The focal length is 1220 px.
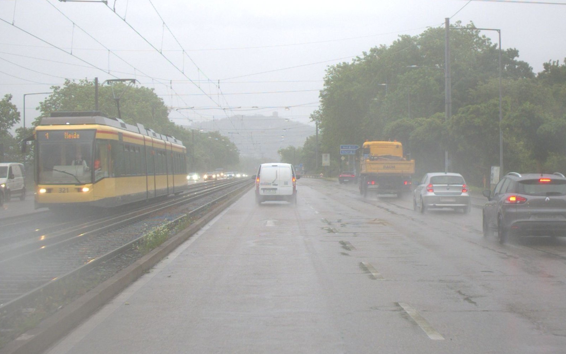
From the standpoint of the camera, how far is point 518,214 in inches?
940

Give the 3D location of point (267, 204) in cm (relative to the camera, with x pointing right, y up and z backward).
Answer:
(-62, -110, -5009)

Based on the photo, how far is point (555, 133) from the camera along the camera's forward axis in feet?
173

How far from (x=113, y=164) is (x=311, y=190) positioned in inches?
439

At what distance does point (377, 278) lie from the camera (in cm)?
1669

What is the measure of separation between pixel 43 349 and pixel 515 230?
635 inches

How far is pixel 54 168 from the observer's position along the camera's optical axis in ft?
134

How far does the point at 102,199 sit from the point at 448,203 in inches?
458

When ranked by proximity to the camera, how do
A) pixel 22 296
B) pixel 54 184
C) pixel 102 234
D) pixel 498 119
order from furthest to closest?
pixel 498 119 > pixel 54 184 > pixel 102 234 > pixel 22 296

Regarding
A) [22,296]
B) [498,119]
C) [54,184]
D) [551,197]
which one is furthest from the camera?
[498,119]

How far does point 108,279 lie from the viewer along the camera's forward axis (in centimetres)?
1630

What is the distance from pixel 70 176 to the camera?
40.4 m

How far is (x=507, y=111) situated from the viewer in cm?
6543

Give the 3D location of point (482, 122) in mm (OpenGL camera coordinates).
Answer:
(10819, 2904, -65808)

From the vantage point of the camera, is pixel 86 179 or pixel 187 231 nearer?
pixel 187 231

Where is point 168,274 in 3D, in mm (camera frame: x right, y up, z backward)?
(-1627, -1380, -17329)

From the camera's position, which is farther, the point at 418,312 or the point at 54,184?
the point at 54,184

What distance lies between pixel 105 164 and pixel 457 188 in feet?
39.4

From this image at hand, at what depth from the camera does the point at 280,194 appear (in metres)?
50.0

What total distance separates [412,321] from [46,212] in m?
31.7

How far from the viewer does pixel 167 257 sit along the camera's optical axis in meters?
19.6

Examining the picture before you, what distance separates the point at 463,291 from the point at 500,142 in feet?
173

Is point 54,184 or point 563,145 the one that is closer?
point 54,184
